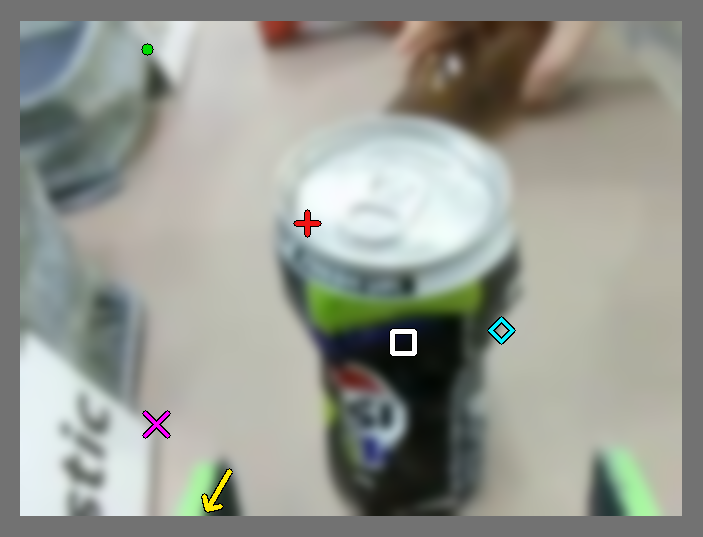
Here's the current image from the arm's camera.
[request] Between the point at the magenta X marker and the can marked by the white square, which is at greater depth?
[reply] That's the point at the magenta X marker.
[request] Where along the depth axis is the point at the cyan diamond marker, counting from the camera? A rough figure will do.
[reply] 11 inches, roughly.
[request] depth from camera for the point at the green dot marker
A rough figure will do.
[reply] Roughly 16 inches from the viewpoint.
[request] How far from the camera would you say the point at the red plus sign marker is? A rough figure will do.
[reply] Its depth is about 6 inches.
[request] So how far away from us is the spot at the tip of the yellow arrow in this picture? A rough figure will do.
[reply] I'd estimate 5 inches.
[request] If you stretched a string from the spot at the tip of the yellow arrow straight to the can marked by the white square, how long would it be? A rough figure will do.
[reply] It's about 2 inches.
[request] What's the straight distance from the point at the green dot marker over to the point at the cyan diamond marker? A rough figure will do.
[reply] Around 11 inches, point to point.
